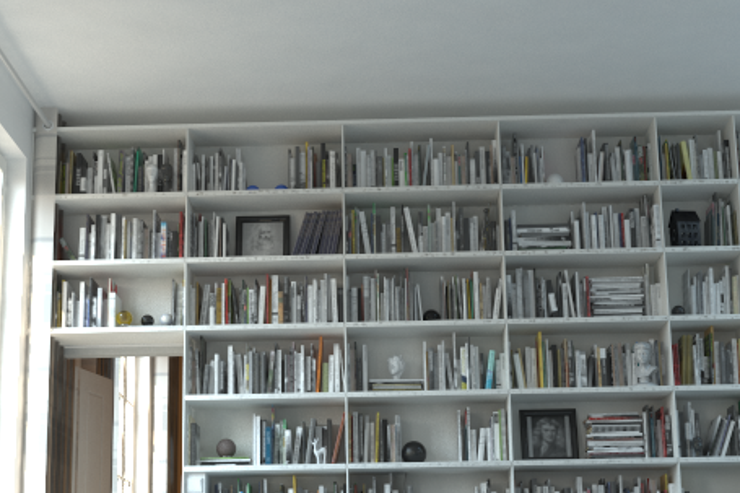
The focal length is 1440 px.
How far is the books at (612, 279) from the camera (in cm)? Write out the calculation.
Edges: (592, 281), (642, 277)
Physical size: about 26.8 cm
Size in the image = sqrt((642 - 592)^2 + (281 - 277)^2) = 50 px
Depth = focal length * physical size / size in the image = 1440 * 26.8 / 50 = 771.8 cm
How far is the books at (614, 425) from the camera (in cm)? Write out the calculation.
Edges: (585, 425), (642, 424)
Physical size: about 29.8 cm
Size in the image = sqrt((642 - 585)^2 + (425 - 424)^2) = 57 px
Depth = focal length * physical size / size in the image = 1440 * 29.8 / 57 = 752.8 cm
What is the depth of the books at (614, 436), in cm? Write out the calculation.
Edges: (587, 438), (643, 434)
Physical size: about 29.2 cm
Size in the image = sqrt((643 - 587)^2 + (438 - 434)^2) = 56 px
Depth = focal length * physical size / size in the image = 1440 * 29.2 / 56 = 750.9 cm
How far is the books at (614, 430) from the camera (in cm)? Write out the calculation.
Edges: (587, 431), (642, 430)
Physical size: about 29.1 cm
Size in the image = sqrt((642 - 587)^2 + (431 - 430)^2) = 55 px
Depth = focal length * physical size / size in the image = 1440 * 29.1 / 55 = 761.9 cm
